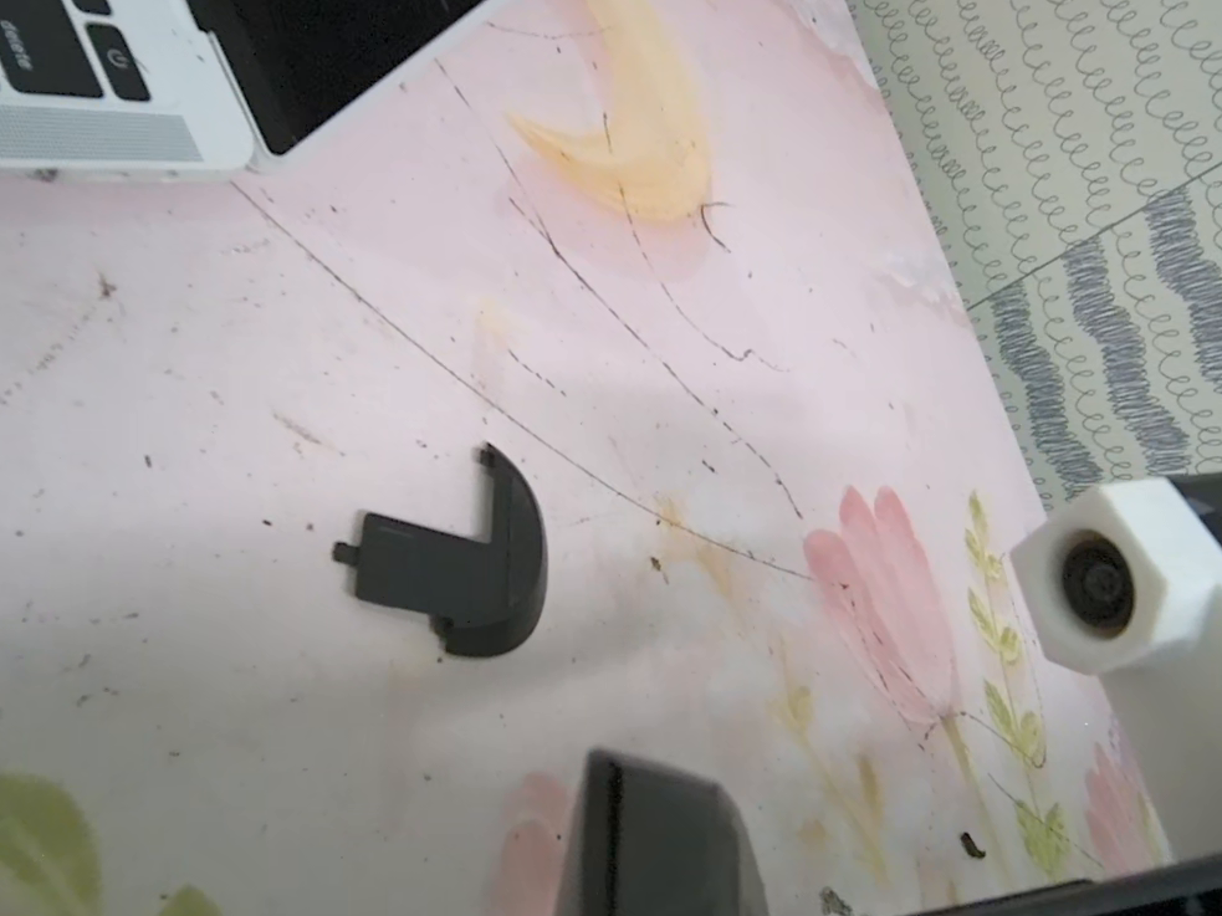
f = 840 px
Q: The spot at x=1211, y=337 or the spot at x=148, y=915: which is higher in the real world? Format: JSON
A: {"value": "spot at x=1211, y=337"}
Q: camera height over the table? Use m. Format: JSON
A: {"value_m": 0.17}
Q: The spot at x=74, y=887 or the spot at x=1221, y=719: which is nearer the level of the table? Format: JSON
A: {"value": "spot at x=74, y=887"}
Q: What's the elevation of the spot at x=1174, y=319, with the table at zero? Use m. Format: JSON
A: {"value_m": 0.10}
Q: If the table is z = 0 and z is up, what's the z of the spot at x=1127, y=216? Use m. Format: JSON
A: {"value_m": 0.10}
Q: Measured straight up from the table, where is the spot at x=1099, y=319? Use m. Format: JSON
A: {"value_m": 0.06}
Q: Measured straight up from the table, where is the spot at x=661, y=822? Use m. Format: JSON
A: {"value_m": 0.11}
